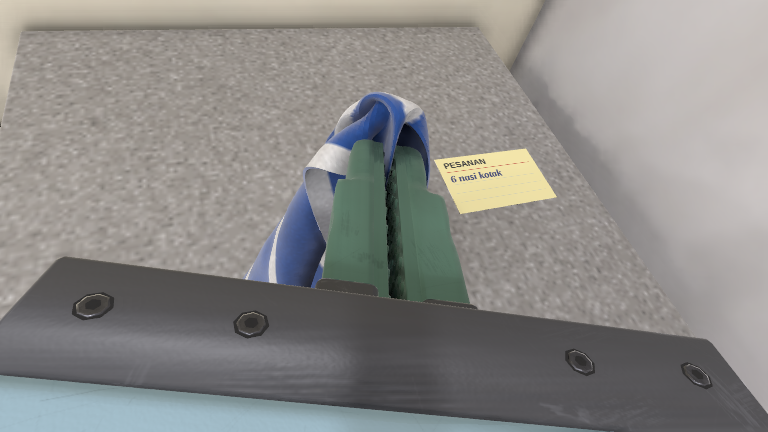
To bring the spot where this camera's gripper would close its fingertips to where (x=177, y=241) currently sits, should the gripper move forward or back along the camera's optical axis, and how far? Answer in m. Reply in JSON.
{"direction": "forward", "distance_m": 0.210}

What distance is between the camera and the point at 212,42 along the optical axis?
518mm

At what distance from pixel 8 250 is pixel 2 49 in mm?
306

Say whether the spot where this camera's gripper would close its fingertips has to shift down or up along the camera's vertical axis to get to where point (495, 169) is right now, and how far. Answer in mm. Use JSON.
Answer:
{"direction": "up", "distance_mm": 36}

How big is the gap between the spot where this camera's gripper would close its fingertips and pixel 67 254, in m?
0.32

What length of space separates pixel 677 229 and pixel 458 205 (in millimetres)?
301

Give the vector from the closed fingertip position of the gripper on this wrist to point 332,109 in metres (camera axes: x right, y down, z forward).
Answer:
(-0.060, -0.108, 0.339)

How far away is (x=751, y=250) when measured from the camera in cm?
44.9

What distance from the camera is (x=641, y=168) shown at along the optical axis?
1.820 feet

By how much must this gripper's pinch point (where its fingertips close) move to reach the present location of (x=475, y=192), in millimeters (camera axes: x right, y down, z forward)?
(101, -8, 306)

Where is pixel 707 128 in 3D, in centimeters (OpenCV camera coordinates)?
(36.7, -9.9, 47.1)

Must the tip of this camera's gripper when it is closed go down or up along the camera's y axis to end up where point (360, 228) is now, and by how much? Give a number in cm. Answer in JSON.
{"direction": "down", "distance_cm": 2.1}

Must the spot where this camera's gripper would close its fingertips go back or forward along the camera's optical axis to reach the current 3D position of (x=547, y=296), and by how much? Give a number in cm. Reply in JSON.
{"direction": "forward", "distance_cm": 24.9}

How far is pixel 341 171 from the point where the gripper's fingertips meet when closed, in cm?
1.5

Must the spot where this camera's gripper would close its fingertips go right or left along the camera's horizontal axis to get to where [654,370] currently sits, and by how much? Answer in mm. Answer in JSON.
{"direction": "right", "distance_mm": 44}

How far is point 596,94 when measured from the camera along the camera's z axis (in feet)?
1.98

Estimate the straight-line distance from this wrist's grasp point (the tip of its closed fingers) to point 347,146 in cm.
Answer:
1.5

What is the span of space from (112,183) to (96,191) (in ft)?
0.05

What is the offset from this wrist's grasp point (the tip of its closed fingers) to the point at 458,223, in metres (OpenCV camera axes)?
(0.077, 0.025, 0.278)

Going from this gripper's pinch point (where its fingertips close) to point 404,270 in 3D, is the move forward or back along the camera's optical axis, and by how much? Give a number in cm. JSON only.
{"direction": "back", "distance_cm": 5.7}
